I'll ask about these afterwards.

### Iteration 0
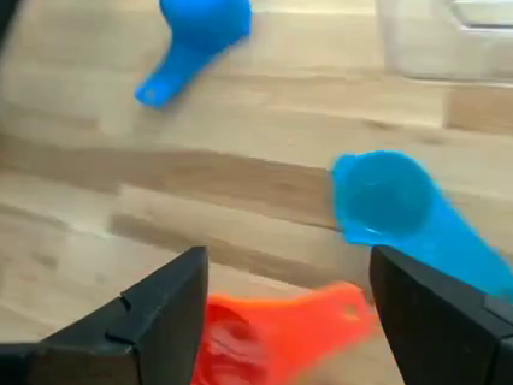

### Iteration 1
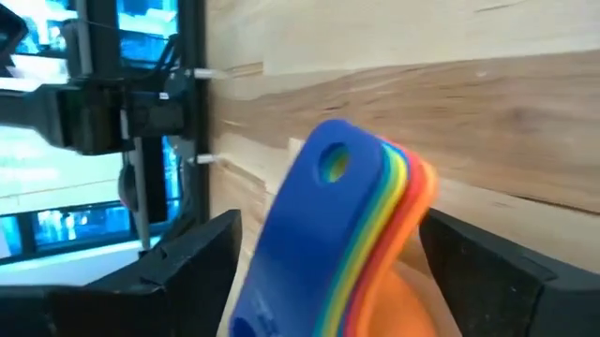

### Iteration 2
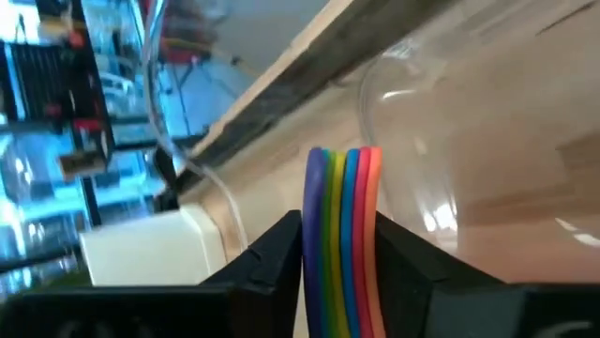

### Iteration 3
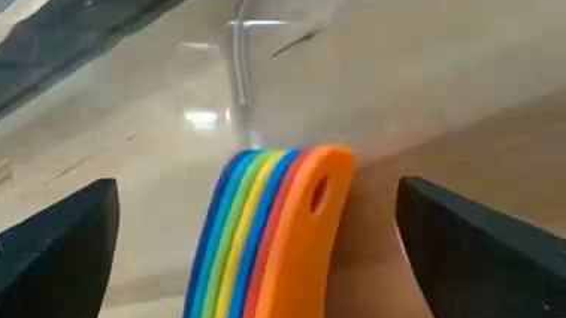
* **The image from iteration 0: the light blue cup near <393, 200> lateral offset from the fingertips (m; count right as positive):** 0.079
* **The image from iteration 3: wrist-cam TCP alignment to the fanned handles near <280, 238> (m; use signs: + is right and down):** 0.003, 0.003
